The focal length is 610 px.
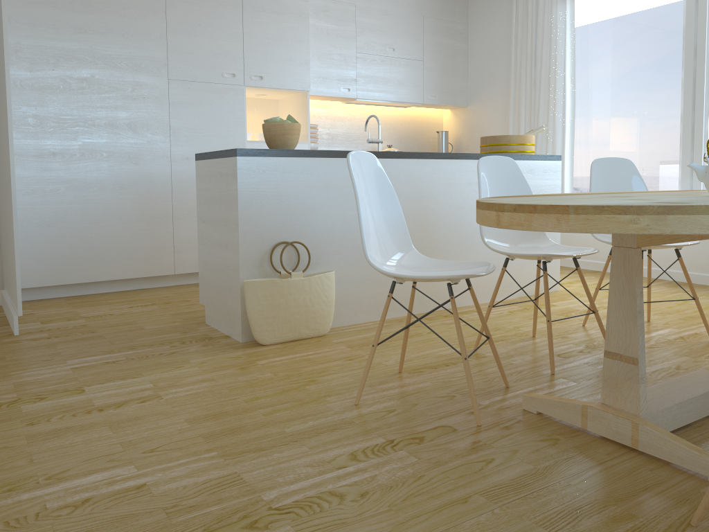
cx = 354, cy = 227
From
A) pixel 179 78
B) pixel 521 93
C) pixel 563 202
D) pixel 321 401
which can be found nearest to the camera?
pixel 563 202

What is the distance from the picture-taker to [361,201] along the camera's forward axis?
2.17 m

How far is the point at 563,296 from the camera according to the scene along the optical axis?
4096mm

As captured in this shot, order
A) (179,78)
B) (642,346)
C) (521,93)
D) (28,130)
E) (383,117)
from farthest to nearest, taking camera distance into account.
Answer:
1. (383,117)
2. (521,93)
3. (179,78)
4. (28,130)
5. (642,346)

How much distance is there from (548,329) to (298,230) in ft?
4.33

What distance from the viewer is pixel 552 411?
200 centimetres

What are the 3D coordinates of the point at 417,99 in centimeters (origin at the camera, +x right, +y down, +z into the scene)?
(62, -127, 607)

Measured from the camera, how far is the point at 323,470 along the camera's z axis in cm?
168

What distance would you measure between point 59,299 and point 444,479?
11.3 feet

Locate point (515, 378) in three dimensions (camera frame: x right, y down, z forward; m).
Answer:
(0.64, 0.60, 2.43)

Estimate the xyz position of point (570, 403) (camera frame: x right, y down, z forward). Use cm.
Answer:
(68, 56, 193)

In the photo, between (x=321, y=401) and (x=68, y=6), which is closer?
(x=321, y=401)

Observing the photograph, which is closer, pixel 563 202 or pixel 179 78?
pixel 563 202

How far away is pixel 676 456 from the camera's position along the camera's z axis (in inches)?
65.2

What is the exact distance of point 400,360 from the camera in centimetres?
250

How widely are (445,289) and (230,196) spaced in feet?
4.79

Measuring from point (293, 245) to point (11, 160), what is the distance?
5.00 feet

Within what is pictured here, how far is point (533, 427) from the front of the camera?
195 cm

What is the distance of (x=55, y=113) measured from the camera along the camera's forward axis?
4.12m

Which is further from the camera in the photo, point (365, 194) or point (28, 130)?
point (28, 130)

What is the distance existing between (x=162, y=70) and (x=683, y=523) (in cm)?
419

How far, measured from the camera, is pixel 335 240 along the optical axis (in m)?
3.28

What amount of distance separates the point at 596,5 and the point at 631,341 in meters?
4.27
